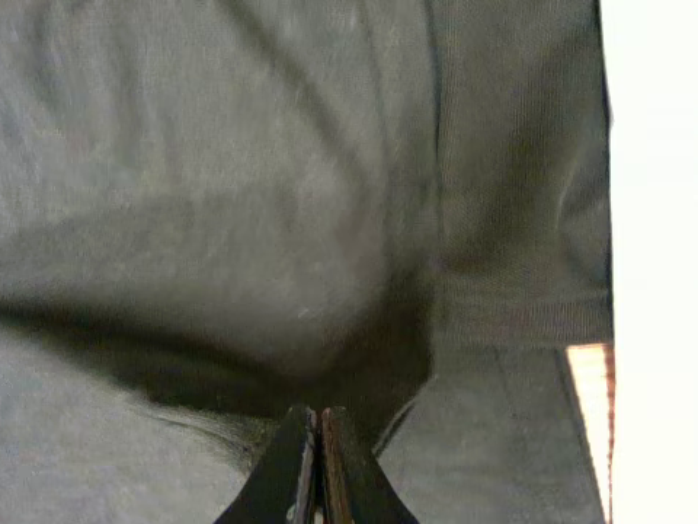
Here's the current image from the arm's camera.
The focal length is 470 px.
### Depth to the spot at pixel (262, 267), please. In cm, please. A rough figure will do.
17 centimeters.

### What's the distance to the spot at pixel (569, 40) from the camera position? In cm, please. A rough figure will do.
13 centimeters.

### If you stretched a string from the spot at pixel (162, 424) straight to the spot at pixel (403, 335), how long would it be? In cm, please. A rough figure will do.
11 centimeters.

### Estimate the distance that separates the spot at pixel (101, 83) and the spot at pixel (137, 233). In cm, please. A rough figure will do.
6 centimeters.

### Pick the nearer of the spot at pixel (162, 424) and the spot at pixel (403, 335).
The spot at pixel (403, 335).

